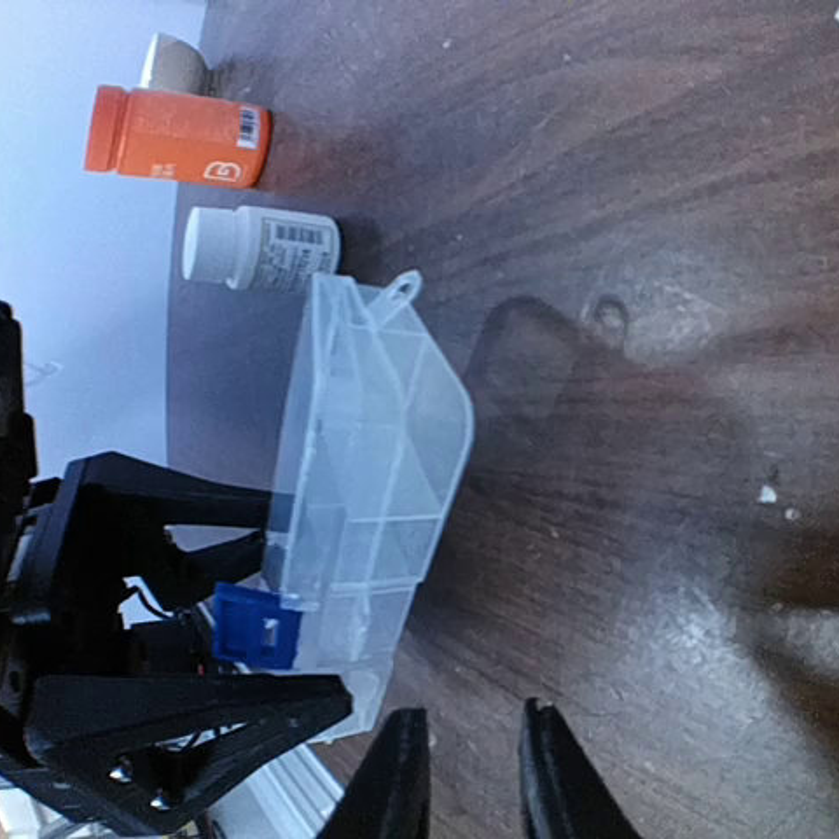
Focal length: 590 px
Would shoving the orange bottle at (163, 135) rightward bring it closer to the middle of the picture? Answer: yes
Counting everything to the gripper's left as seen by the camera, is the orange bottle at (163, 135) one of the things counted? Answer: yes
